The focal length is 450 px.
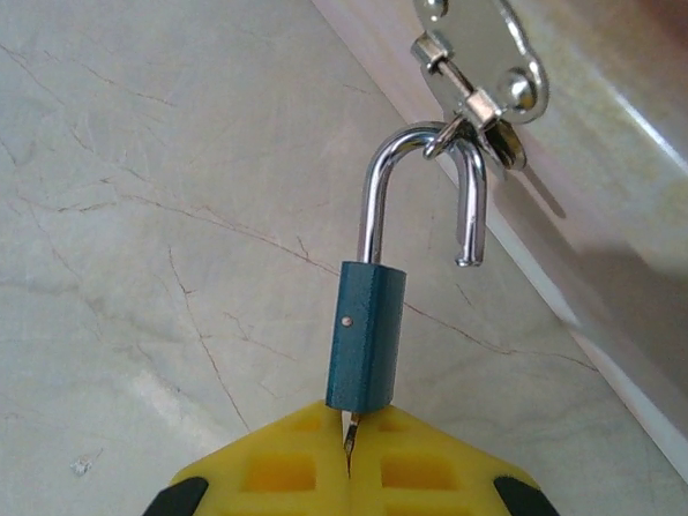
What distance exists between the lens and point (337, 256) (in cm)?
13.0

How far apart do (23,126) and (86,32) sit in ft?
0.133

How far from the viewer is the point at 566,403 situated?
0.371 ft

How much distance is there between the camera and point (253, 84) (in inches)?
5.70

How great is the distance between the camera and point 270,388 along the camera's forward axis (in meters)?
0.128

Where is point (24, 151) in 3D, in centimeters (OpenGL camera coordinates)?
(-11.3, 3.8, -15.9)

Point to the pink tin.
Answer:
[625,152]

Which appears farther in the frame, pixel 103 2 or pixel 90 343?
pixel 103 2

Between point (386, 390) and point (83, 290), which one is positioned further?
point (83, 290)

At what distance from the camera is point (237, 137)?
0.143 m

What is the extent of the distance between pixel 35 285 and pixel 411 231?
125mm

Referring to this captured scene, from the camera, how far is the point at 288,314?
131 mm

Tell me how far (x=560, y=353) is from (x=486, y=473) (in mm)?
62

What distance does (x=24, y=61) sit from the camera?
16.6 cm

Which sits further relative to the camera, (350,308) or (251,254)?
(251,254)

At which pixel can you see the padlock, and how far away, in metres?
(367, 337), 0.076 metres

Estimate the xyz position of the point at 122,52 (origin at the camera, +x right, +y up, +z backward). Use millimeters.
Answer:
(-77, 72, -157)

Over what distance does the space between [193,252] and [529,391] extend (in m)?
0.103

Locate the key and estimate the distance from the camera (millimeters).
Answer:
[350,432], 79 millimeters

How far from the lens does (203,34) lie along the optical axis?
0.152m
